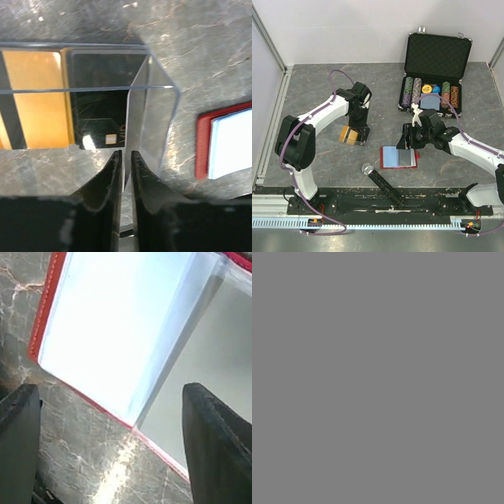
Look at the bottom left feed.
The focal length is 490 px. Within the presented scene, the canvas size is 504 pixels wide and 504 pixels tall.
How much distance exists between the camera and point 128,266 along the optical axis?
20.9 centimetres

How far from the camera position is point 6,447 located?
10.2 cm

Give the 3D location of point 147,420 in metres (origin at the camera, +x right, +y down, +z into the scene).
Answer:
(0.010, 0.019, 0.229)

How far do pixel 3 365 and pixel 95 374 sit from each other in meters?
0.078

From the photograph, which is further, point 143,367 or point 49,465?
point 49,465

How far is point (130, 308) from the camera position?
21.6 centimetres

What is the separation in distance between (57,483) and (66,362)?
0.088 metres

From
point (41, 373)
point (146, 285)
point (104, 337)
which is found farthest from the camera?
point (41, 373)

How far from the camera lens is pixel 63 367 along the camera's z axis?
0.248 m

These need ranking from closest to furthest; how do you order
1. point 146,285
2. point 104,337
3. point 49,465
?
point 146,285, point 104,337, point 49,465

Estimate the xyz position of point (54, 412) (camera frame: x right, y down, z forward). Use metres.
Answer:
(-0.041, 0.019, 0.279)

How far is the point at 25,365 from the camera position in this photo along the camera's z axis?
0.280 m

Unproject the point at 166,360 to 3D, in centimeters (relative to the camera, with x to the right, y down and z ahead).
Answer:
(1.8, -0.8, 21.5)

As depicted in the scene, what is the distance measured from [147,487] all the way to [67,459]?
0.053 m

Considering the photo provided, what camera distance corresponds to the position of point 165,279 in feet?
0.664

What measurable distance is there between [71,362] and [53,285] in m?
0.041

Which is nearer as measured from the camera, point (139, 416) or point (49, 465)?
point (139, 416)

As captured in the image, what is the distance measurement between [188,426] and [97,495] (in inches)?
6.02

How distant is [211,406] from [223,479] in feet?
0.095

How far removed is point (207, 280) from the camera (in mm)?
192

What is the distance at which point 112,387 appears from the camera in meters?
0.236

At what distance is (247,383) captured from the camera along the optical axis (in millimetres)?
194
